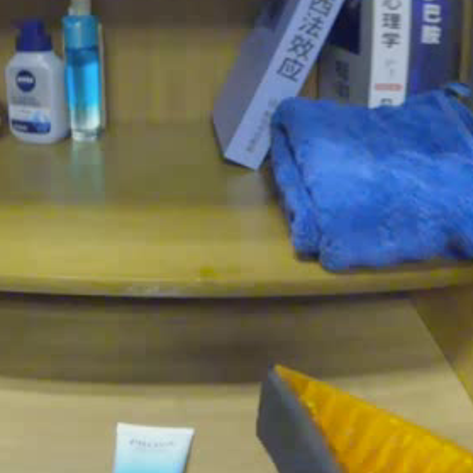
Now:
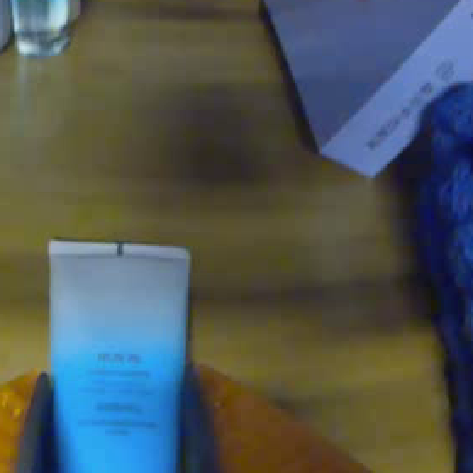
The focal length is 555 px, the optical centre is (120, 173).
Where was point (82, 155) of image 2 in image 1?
[109, 167]
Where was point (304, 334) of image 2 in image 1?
[213, 208]
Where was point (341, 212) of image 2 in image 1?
[237, 177]
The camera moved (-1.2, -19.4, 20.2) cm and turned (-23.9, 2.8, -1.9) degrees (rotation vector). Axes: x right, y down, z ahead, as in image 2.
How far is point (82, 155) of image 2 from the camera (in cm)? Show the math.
Same point in image 1: (109, 167)
Lens distortion: small
Corrected for the turn = (109, 167) rotated by (23.9, -2.8, 1.9) degrees = (83, -81)
Disparity in y = -81 − 155 = -236 px
Pixels from centre = -81 − 173 = -254 px
Depth = (focal length × move down − pixels from centre × move ahead) ÷ disparity = (555 × (-19.4) − (-254) × 20.2) ÷ (-236) = (-10767 − (-5130.8)) ÷ (-236) = -5636.2 ÷ (-236) = 23.9 cm
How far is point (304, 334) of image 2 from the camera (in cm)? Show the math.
Same point in image 1: (213, 208)
Lens distortion: too large to triangulate
Depth by eye ≈ 17.2 cm
